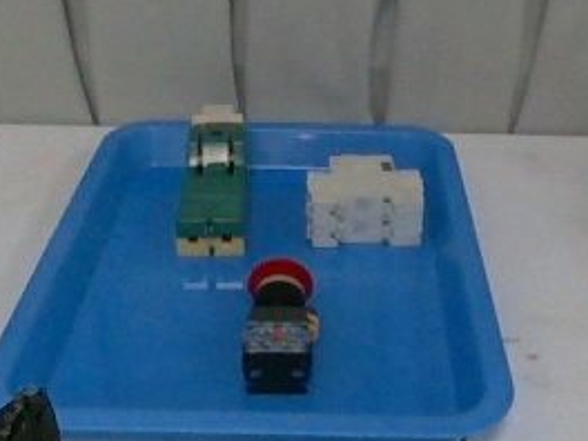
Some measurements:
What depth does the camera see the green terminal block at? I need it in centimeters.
Roughly 62.1 centimeters.
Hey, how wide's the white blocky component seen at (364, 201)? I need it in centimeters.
Roughly 7.5 centimeters.
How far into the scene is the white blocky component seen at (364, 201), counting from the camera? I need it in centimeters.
Roughly 58.6 centimeters.
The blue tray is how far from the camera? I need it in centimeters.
Roughly 52.4 centimeters.
